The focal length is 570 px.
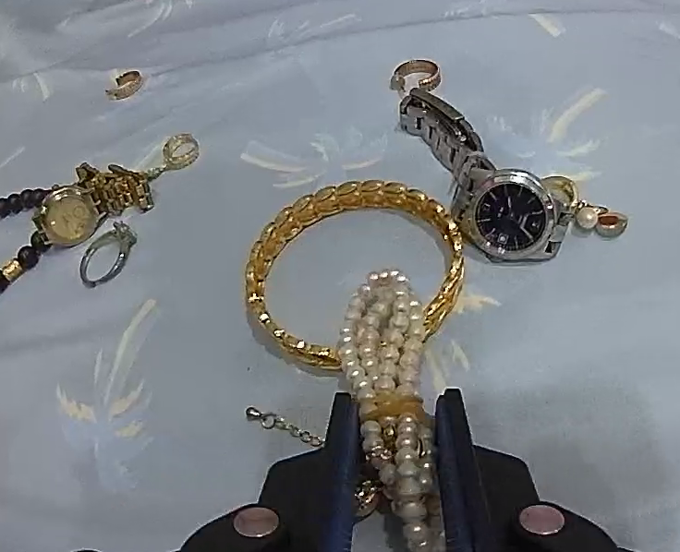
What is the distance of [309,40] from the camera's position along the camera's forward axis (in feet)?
0.784

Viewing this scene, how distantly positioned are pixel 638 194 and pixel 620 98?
0.154ft

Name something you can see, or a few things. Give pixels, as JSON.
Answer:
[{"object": "pearl bracelet", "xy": [390, 352]}]

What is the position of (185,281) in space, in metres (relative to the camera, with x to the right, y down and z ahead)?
(-0.048, 0.002, 0.172)

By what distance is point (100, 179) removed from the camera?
0.197 metres

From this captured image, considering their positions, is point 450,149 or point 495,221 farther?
point 450,149

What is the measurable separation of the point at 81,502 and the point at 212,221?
0.319ft

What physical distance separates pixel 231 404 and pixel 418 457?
53 mm

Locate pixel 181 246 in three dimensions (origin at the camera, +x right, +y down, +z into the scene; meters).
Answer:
(-0.052, -0.010, 0.181)

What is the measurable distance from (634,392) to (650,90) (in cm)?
11.8

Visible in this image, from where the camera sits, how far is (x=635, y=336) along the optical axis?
12.5 centimetres

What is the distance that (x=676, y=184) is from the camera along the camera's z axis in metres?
0.148

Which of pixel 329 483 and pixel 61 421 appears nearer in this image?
pixel 329 483

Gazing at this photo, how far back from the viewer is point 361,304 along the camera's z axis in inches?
5.71

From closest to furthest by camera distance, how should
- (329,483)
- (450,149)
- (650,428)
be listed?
(329,483) < (650,428) < (450,149)

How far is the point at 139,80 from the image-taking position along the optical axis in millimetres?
258

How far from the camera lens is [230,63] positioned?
0.244 m

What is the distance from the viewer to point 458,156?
0.548ft
